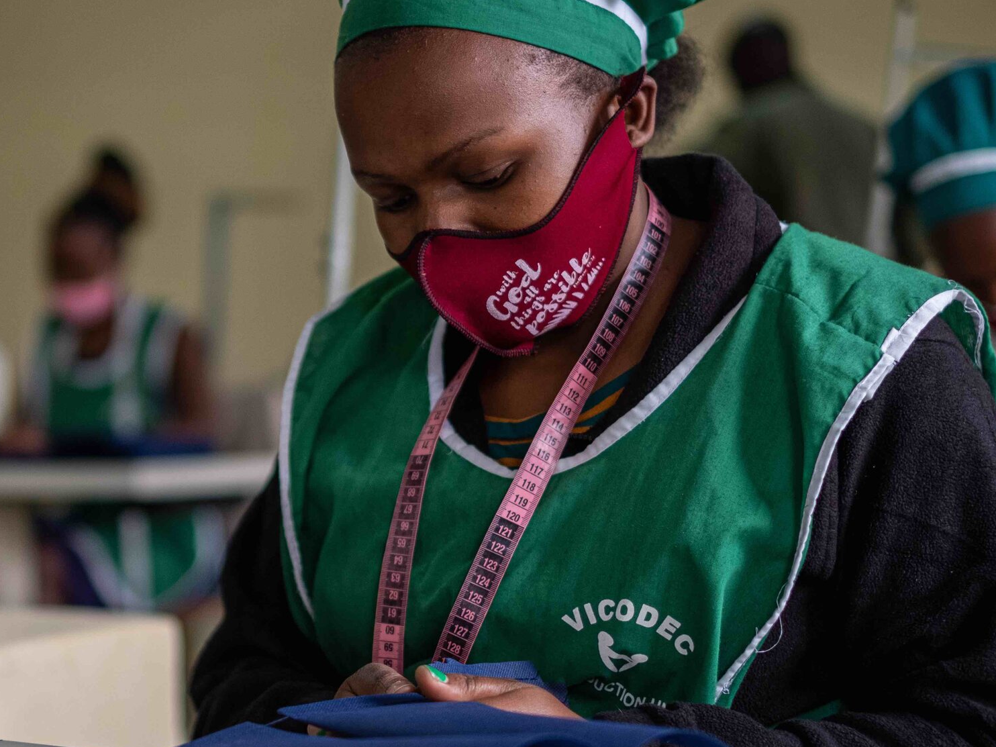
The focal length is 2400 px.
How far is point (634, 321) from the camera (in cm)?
148.2
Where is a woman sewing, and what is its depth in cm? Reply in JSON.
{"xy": [637, 388], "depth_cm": 142.0}
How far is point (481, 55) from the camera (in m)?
1.402
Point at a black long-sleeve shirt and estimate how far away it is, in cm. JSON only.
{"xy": [850, 605], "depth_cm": 134.1}
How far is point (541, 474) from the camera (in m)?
1.426
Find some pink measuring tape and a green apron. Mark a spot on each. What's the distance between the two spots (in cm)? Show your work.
Pink measuring tape: pixel (523, 481), depth ≈ 142.6 cm
Green apron: pixel (612, 508), depth ≈ 139.2 cm
Offset across the image ≈ 5.1 cm
Depth offset = 142.6 - 139.2 = 3.4 cm
Distance = sqrt(offset across the image^2 + depth offset^2) = sqrt(5.1^2 + 3.4^2) = 6.1 cm
